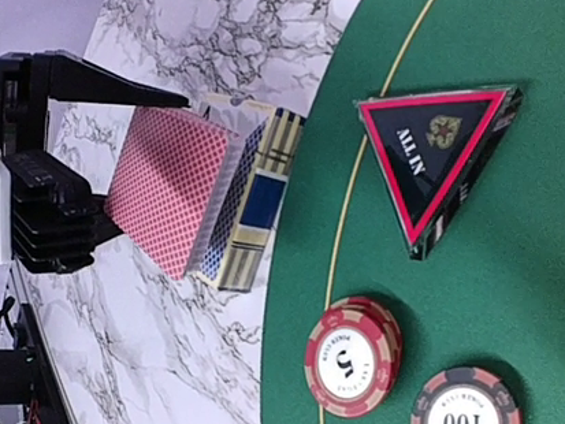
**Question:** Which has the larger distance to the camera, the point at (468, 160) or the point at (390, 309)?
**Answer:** My answer is the point at (390, 309).

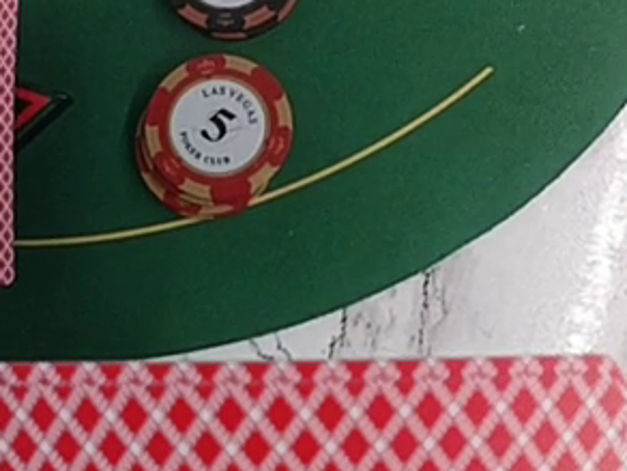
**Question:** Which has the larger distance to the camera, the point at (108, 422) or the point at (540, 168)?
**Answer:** My answer is the point at (540, 168).

